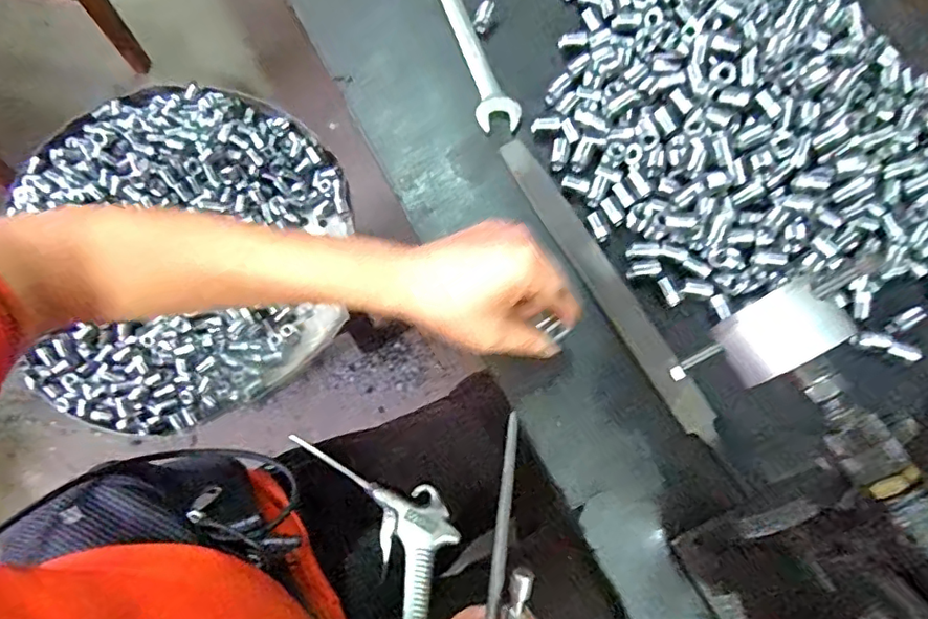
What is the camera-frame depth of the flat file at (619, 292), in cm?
41.4
